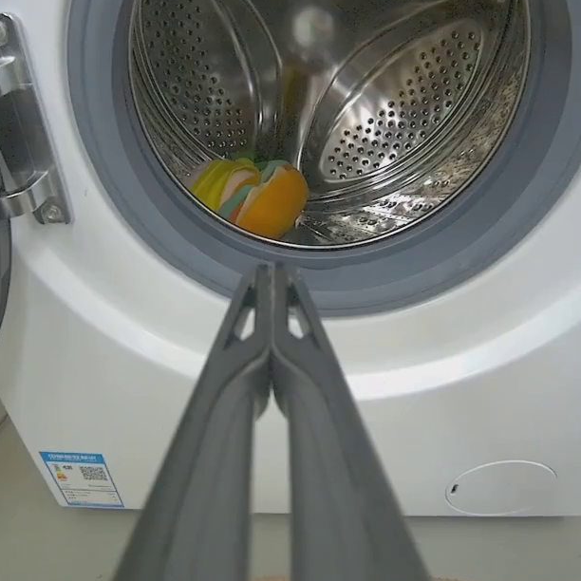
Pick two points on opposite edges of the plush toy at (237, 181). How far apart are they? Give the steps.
Physical size ≈ 14.0 cm
Opposite edges: (202, 164), (300, 213)
Apparent size = √((300 − 202)² + (213 − 164)²) = 110 px
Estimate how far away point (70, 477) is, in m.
0.509
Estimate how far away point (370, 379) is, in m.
0.418
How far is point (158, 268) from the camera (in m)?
0.372
